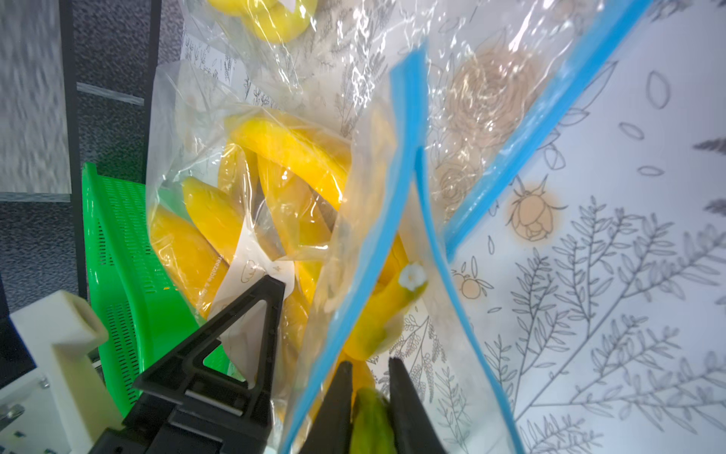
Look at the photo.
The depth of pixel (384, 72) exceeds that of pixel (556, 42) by 5 centimeters.
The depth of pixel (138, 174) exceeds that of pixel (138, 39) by 9 centimeters.
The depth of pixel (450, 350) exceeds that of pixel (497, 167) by 2 centimeters.
